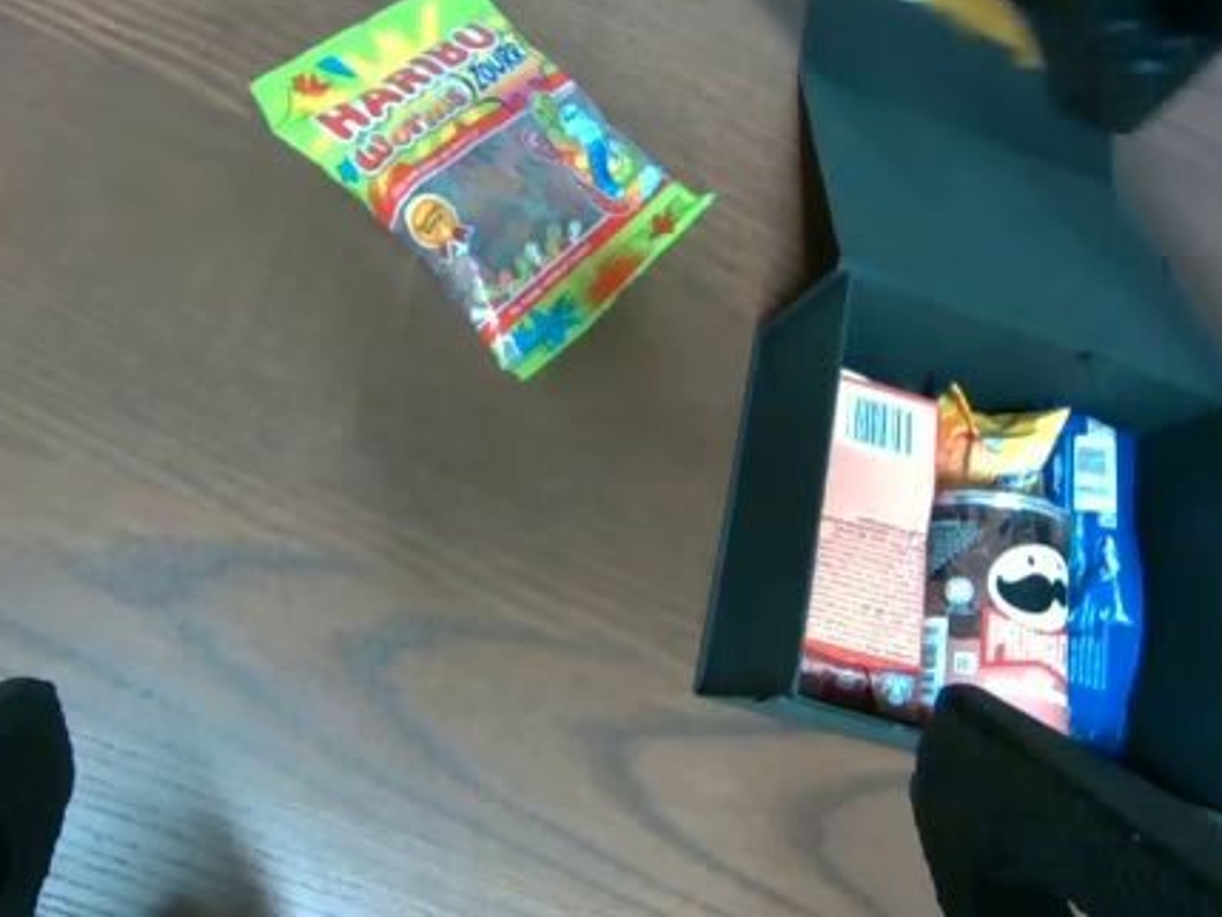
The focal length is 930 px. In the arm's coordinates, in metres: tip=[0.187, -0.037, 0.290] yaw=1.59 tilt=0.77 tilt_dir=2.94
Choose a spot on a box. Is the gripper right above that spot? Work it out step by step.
Box: pixel (1001, 291)
Where the gripper would land: (329, 694)
Offset right in the image ≈ 0.279 m
Offset up in the image ≈ 0.174 m
Image right, in the arm's axes = (cos(yaw), sin(yaw)) = (cos(1.59), sin(1.59)) = (-0.019, 1.000)
Image up, in the arm's axes = (-sin(yaw), cos(yaw)) = (-1.000, -0.019)
Move = offset right × image right + offset up × image up = 0.279 × (-0.019, 1.000) + 0.174 × (-1.000, -0.019) = (-0.179, 0.276) m
Goal = tip + move = (0.187, -0.037) + (-0.179, 0.276) = (0.008, 0.239) m
Distance to move = √((-0.179)² + 0.276²) = 0.329 m
Lined up (within 0.02 m)? 0.329 ≥ 0.02, so no
